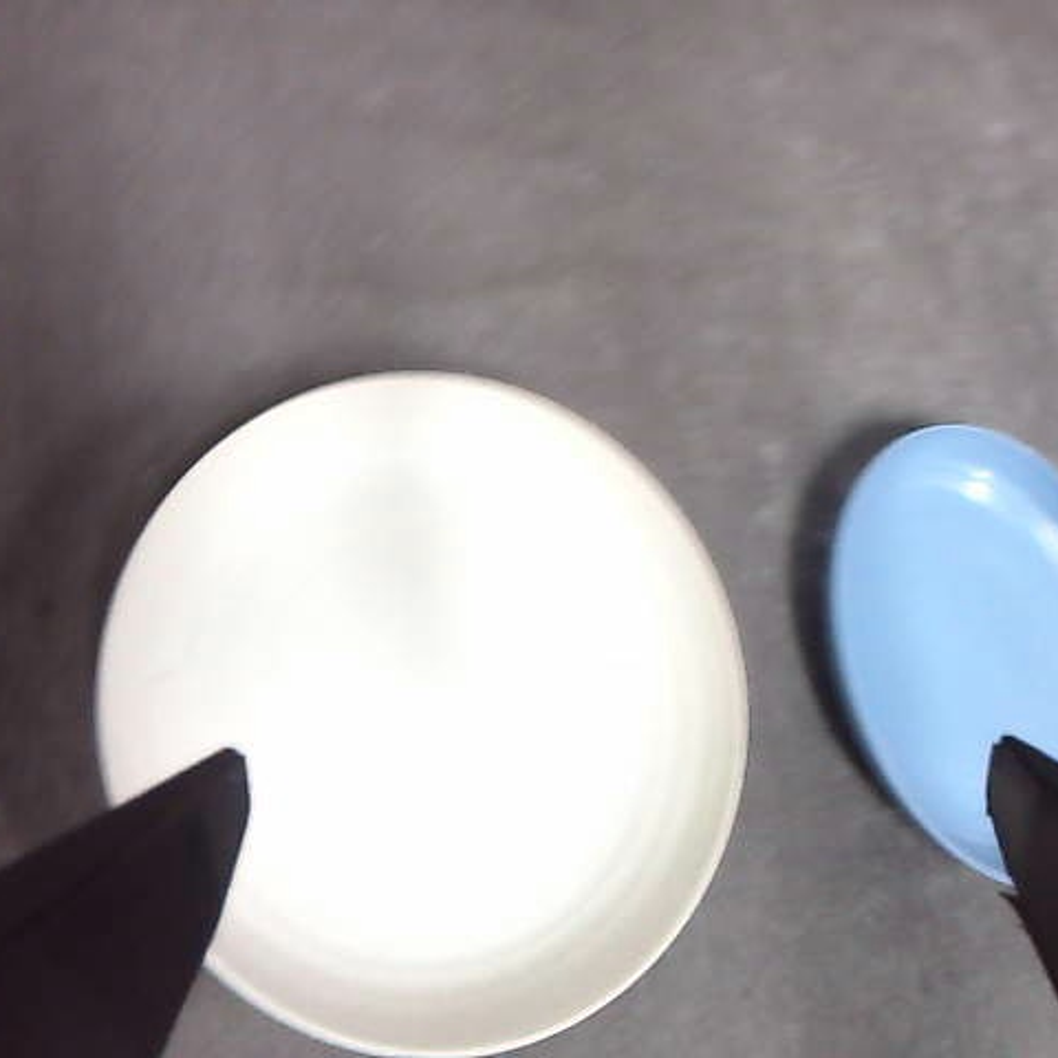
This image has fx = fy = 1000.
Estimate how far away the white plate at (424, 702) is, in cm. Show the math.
Actual size ≈ 20.0 cm
Opposite edges: (260, 417), (597, 1009)
Size in pixels = √((597 - 260)² + (1009 - 417)²) = 681 px
Distance = focal length · actual size / size in pixels = 1000 · 20.0 / 681 = 29.4 cm
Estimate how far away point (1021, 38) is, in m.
0.637
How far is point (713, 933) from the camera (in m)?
0.352
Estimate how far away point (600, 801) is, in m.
0.339
